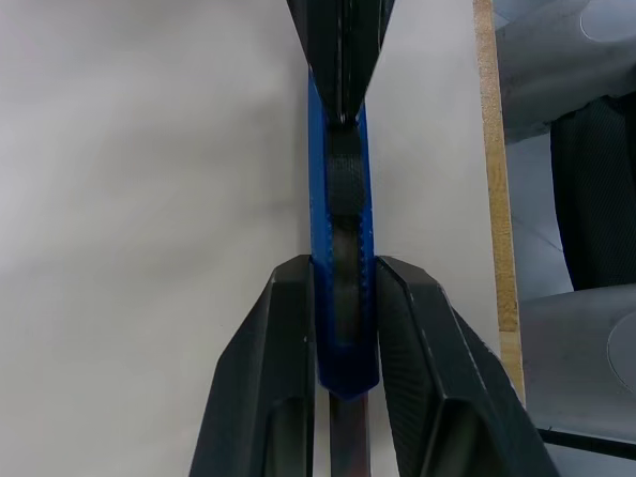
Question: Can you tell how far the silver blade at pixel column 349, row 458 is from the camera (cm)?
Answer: 8.9

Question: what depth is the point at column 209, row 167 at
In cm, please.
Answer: 11.5

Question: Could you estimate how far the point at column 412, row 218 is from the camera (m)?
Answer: 0.115

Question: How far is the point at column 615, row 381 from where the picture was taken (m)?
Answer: 0.265

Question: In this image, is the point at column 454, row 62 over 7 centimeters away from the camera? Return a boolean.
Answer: True

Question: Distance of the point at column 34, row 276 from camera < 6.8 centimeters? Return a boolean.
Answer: False

